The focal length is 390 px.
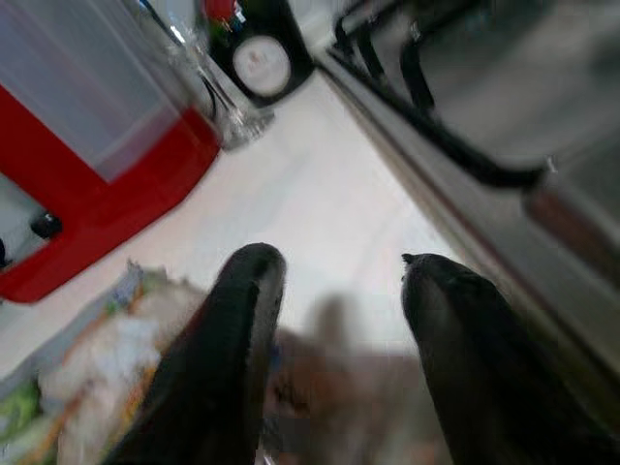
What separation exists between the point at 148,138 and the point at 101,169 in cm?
5.0

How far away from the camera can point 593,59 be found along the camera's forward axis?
16.0 cm

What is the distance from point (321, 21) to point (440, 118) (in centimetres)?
38.0

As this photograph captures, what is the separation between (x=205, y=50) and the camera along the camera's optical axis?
378 mm

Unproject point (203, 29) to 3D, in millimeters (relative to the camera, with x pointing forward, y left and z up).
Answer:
(377, 103, 191)

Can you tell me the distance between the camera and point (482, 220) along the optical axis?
0.124 m

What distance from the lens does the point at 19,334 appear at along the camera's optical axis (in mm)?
351

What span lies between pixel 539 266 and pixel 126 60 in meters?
0.375

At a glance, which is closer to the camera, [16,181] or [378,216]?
[378,216]

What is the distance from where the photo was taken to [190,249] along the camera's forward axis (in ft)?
0.913

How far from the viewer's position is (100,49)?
335mm

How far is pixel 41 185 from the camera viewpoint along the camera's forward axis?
350 mm

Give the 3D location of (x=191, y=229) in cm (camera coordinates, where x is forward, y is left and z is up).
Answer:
(30.8, 9.4, -0.2)

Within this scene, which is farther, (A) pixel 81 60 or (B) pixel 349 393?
(A) pixel 81 60

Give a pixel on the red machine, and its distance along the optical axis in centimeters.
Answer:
[88, 185], 35.4 centimeters

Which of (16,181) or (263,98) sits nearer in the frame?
(16,181)

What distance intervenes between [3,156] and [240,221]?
23.4 cm

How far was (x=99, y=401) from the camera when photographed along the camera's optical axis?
13.9 cm
